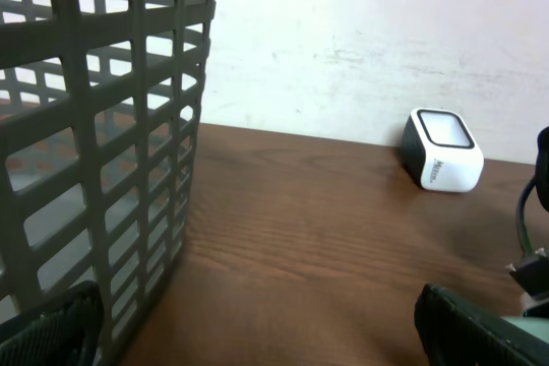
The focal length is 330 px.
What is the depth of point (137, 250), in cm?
20.1
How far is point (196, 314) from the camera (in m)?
0.275
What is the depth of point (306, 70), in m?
0.560
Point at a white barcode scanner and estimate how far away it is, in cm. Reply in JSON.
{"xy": [441, 151], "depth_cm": 45.6}
